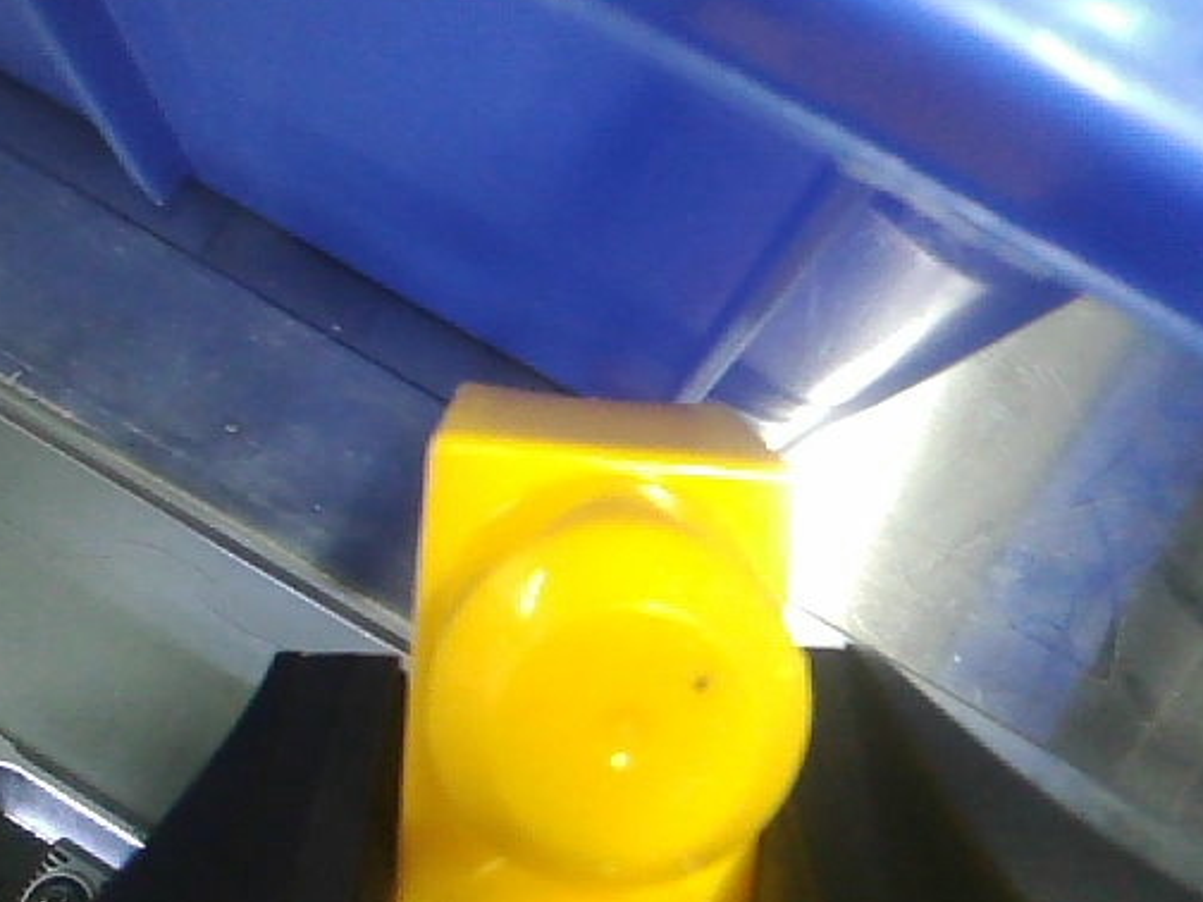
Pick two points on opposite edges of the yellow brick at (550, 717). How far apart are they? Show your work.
Physical size: about 3.0 cm
Edges: (409, 707), (807, 738)
Size in pixels = sqrt((807 - 409)^2 + (738 - 707)^2) = 399 px
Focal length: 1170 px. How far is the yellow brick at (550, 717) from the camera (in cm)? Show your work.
Depth = focal length * physical size / size in pixels = 1170 * 3.0 / 399 = 8.8 cm
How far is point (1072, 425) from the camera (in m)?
0.25
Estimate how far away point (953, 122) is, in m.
0.07
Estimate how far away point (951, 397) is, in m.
0.24
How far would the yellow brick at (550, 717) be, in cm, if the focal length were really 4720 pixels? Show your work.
Depth = focal length * physical size / size in pixels = 4720 * 3.0 / 399 = 35.5 cm
